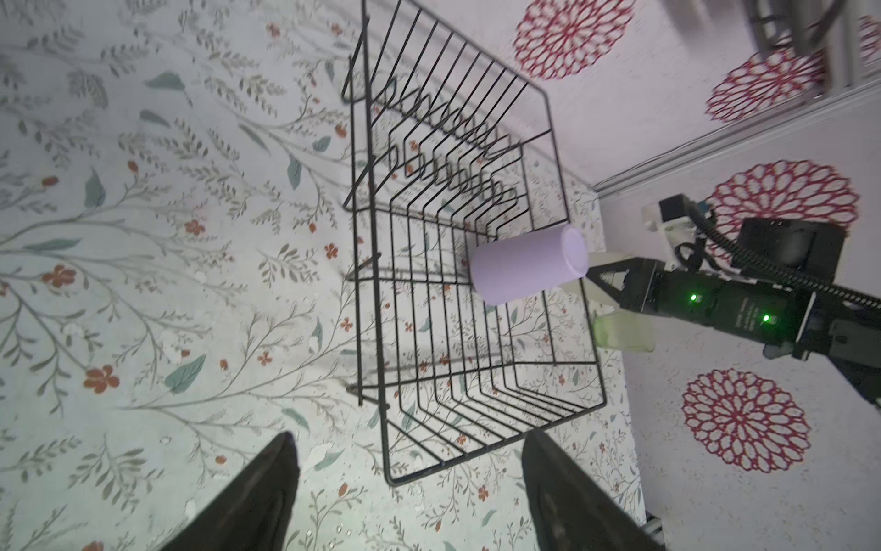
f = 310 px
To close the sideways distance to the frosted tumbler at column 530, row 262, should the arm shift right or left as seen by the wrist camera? right
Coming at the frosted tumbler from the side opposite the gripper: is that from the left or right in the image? right
